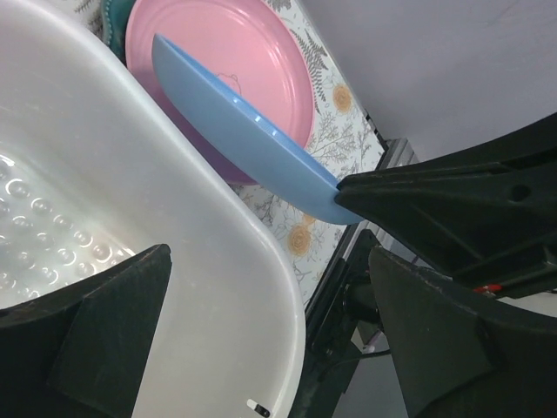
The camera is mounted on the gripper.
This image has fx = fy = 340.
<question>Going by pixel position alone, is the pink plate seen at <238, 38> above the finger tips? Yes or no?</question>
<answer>Yes.</answer>
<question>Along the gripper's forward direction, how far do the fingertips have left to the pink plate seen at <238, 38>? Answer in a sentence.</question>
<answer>Along where the gripper points, the separation between its tips and the pink plate seen at <238, 38> is 26.4 cm.</answer>
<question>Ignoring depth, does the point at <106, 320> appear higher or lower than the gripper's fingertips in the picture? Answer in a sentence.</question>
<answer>The point at <106, 320> is lower in the picture.</answer>
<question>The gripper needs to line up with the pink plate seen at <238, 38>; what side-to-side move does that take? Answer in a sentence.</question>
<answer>The left/right gap between the gripper fingers and the pink plate seen at <238, 38> measures 3.3 cm to the left.</answer>
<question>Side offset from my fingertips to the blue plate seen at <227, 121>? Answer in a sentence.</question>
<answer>To be in line with the blue plate seen at <227, 121>, the fingertips should slide 2.2 cm to the left.</answer>
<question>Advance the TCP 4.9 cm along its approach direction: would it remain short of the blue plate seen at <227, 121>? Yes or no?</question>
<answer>Yes</answer>
